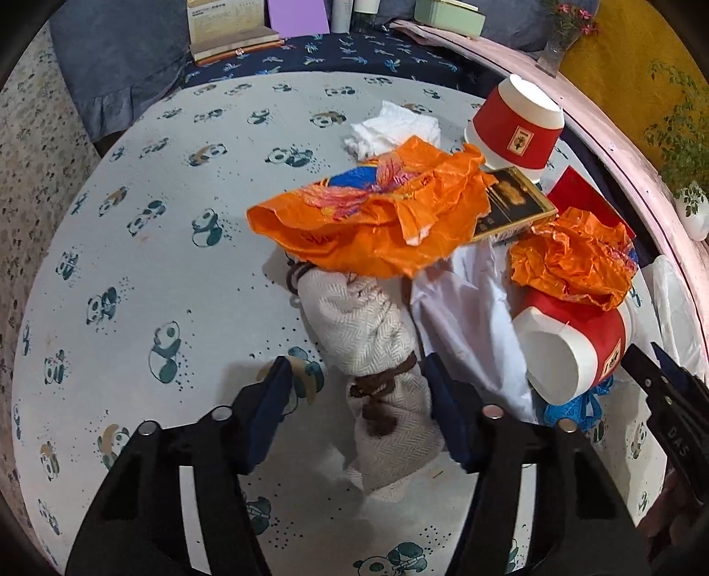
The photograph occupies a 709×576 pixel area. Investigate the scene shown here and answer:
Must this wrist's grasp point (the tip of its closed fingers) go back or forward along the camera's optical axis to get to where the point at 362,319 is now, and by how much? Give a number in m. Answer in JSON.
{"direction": "back", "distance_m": 0.033}

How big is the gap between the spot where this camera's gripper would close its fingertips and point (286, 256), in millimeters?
68

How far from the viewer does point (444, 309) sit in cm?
12.5

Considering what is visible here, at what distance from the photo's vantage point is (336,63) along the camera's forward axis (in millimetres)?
390

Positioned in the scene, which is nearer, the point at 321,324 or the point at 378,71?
the point at 321,324

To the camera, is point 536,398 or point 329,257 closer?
point 329,257

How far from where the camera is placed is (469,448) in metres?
0.06

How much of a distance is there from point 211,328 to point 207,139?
0.19 m

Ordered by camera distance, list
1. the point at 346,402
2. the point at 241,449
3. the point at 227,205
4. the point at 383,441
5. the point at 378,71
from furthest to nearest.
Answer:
the point at 378,71, the point at 227,205, the point at 346,402, the point at 383,441, the point at 241,449

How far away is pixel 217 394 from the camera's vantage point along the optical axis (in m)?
0.11

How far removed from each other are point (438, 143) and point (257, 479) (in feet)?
0.87

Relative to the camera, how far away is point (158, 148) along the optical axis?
199 mm

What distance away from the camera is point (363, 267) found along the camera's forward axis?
9.4 centimetres

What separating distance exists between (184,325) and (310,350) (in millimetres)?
71

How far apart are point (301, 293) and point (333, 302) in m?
0.02

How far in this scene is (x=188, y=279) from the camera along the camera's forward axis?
0.452 feet

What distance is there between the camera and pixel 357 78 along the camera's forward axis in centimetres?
28.5

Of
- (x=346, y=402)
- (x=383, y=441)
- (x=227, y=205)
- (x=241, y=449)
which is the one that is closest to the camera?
(x=241, y=449)

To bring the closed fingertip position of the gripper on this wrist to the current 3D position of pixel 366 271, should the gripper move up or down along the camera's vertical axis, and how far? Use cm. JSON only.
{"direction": "up", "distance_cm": 4.0}

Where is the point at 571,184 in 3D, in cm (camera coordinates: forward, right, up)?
(18.5, 20.5, 9.9)

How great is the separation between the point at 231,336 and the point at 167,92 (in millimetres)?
792

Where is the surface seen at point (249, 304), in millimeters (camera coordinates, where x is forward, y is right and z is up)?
(136, -56, -9)

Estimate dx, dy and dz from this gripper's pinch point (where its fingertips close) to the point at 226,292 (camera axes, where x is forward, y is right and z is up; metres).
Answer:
(0.007, -0.070, 0.032)

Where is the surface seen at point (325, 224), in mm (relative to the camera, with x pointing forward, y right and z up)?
(95, -11, 23)

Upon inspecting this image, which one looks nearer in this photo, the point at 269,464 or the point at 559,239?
the point at 269,464

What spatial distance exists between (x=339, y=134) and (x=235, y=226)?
5.02 inches

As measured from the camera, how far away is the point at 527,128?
0.495 feet
